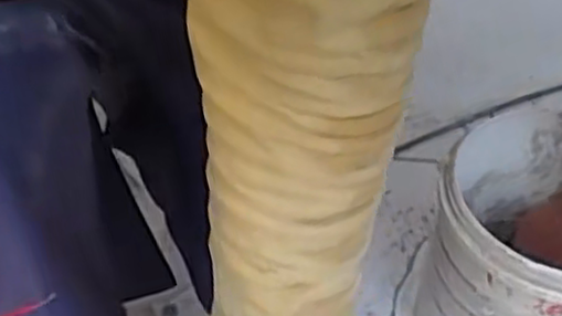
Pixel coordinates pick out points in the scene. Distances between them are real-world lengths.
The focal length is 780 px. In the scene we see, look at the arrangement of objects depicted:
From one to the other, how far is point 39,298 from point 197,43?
136 mm

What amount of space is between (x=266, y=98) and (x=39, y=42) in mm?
97

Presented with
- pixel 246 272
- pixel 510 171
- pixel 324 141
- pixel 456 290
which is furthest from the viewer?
pixel 510 171

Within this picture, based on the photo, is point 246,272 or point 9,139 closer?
point 9,139

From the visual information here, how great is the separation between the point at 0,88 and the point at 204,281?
358 millimetres

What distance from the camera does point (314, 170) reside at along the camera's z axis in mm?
352

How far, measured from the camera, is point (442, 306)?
0.634 meters

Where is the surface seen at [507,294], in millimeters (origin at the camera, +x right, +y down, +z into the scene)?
(165, 99, 558)

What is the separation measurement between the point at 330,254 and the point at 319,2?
131 millimetres

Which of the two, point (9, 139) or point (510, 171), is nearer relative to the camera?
point (9, 139)

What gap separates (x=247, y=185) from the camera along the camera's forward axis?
14.52 inches

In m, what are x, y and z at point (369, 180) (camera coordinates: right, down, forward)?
(0.042, 0.011, 0.371)

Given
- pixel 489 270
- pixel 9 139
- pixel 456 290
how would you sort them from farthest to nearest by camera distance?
pixel 456 290
pixel 489 270
pixel 9 139

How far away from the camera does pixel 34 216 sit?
1.027 feet

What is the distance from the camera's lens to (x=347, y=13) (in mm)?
310

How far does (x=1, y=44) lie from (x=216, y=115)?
0.342ft

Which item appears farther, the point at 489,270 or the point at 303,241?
the point at 489,270

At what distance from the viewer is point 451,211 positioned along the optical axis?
0.577m

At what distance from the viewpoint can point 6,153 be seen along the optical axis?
0.304 meters

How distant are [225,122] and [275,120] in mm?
29

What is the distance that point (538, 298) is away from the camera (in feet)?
1.784

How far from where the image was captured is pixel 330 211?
36.5 centimetres

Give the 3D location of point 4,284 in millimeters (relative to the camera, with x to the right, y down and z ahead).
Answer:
(-108, 50, 310)
